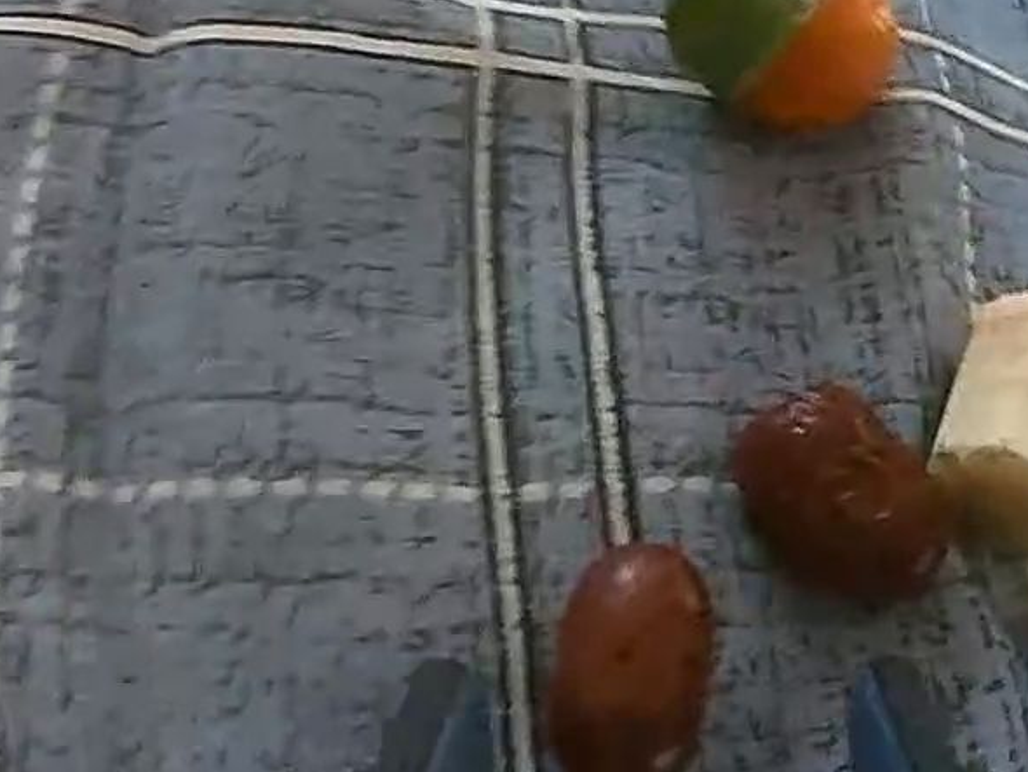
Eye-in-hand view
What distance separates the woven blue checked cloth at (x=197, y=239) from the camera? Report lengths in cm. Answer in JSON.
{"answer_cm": 13.9}
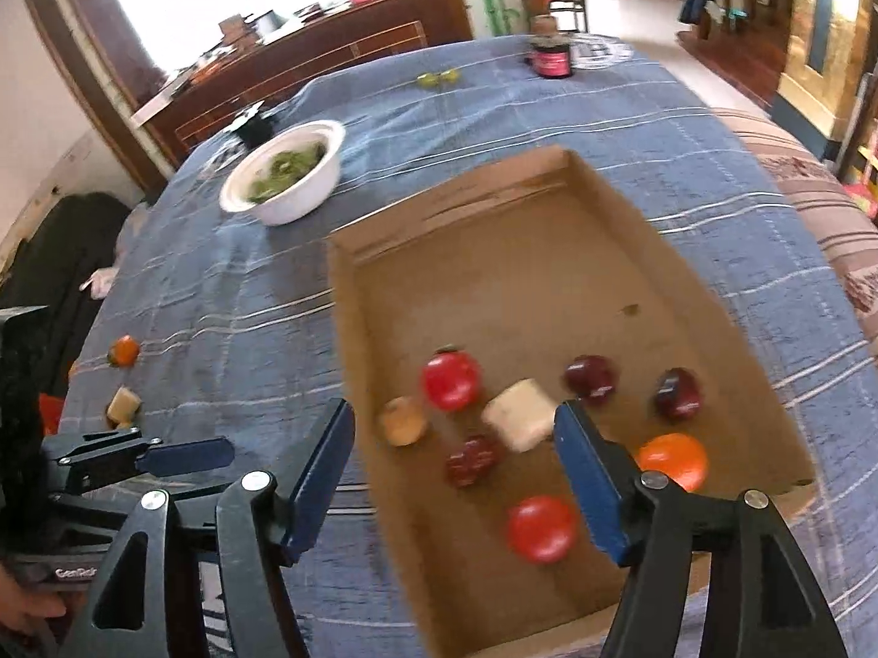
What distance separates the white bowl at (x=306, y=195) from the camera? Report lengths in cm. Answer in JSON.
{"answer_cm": 34.3}
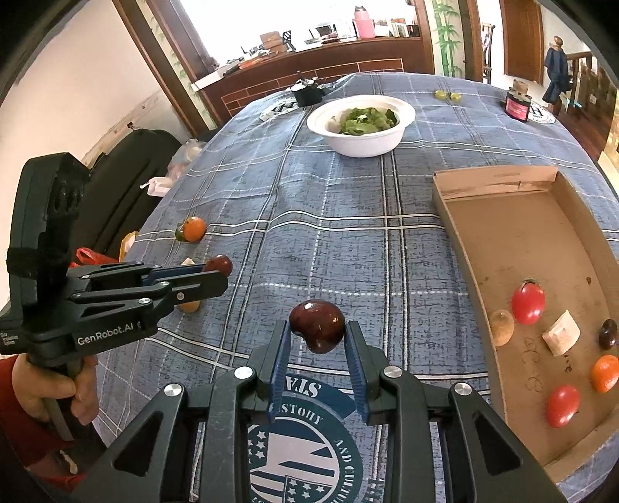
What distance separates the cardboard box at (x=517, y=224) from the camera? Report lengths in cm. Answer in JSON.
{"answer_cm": 18.6}
